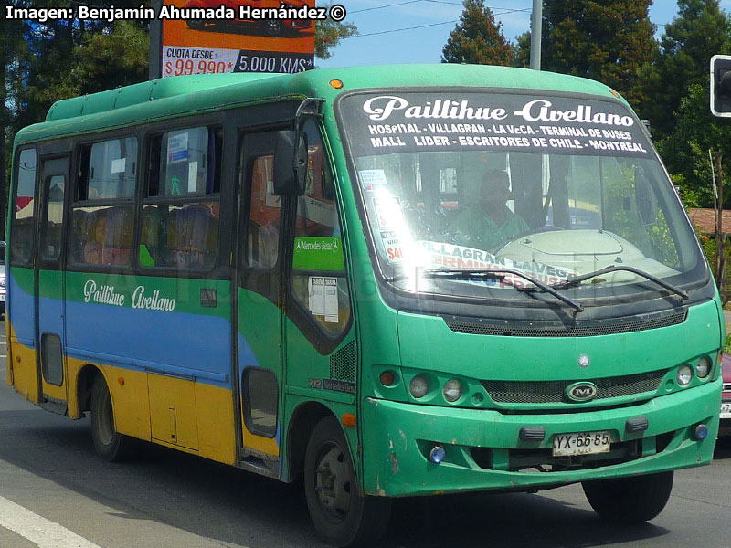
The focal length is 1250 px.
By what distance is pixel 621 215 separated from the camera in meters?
7.08

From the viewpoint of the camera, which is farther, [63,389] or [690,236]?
[63,389]

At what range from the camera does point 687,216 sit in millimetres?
7273

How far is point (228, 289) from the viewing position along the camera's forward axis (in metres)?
7.75

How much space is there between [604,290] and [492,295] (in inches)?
25.3

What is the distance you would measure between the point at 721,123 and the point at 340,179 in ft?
152

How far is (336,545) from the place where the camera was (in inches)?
267

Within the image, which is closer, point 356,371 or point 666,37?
point 356,371

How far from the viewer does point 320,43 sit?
42062 mm

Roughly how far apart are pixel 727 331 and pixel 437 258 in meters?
17.4

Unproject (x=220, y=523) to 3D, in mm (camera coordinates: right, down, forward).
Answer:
(-882, 1522, 7605)

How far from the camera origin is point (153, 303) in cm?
877

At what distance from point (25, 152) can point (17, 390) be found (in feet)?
7.24

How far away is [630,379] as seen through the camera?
21.7ft

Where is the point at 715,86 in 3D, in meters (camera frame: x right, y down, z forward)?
(3.42, -1.83, 12.18)

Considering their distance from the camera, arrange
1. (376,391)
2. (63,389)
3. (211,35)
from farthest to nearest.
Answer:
(211,35) → (63,389) → (376,391)

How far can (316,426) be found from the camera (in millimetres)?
6938

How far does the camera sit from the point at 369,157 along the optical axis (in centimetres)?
672

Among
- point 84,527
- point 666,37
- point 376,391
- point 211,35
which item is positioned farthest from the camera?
point 666,37

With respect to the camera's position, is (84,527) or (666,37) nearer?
(84,527)

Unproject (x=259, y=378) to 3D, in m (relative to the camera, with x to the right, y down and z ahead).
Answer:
(-0.63, 0.62, 7.41)

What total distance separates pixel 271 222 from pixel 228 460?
1548 mm

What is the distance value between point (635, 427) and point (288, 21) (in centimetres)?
2080
